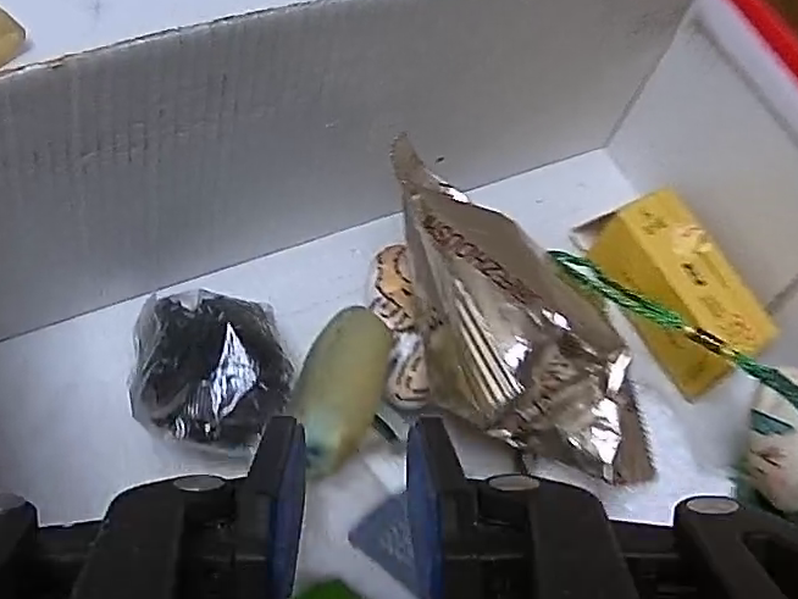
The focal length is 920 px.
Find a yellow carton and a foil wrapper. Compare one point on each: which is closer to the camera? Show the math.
Yellow carton: at (653, 248), depth ≈ 31.1 cm
Foil wrapper: at (524, 358), depth ≈ 23.0 cm
Compare the depths: 23.0 < 31.1
Closer: foil wrapper
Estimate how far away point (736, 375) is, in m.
0.328
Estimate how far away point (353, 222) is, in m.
0.325
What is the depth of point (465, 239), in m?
0.257
